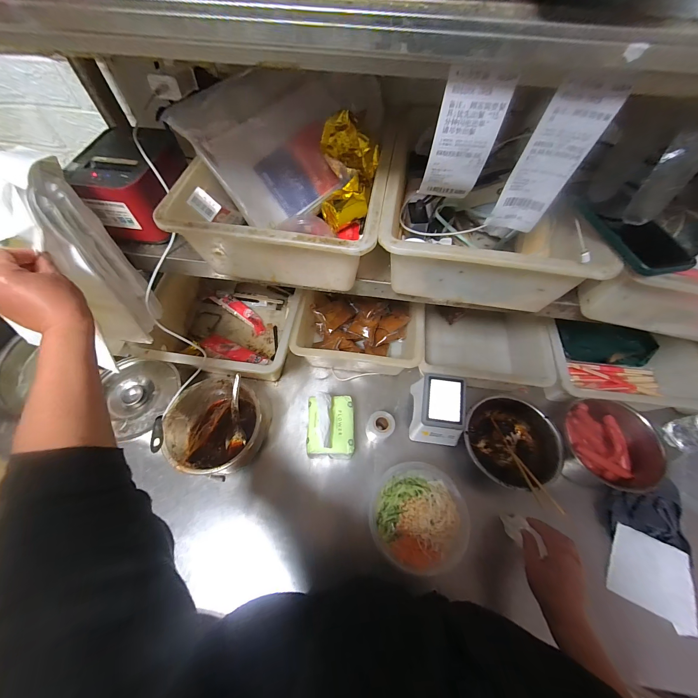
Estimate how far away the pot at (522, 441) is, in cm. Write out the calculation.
Opposite edges: (465, 442), (563, 443)
Physical size ≈ 20.0 cm
Size in the image = √((563 − 465)² + (443 − 442)²) = 98 px
Focal length ≈ 300 px
Depth = focal length × physical size / size in the image = 300 × 20.0 / 98 = 61.2 cm
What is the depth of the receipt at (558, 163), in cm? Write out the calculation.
Opposite edges: (597, 86), (503, 228)
Physical size ≈ 16.9 cm
Size in the image = √((597 − 503)² + (228 − 86)²) = 170 px
Depth = focal length × physical size / size in the image = 300 × 16.9 / 170 = 29.8 cm
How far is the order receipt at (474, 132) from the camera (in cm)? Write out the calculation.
Opposite edges: (484, 71), (452, 198)
Physical size ≈ 12.7 cm
Size in the image = √((484 − 452)² + (198 − 71)²) = 131 px
Depth = focal length × physical size / size in the image = 300 × 12.7 / 131 = 29.1 cm
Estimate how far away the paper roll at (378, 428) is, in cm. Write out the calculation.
Opposite edges: (378, 410), (378, 442)
Physical size ≈ 6.5 cm
Size in the image = 442 − 410 = 32 px
Depth = focal length × physical size / size in the image = 300 × 6.5 / 32 = 60.9 cm
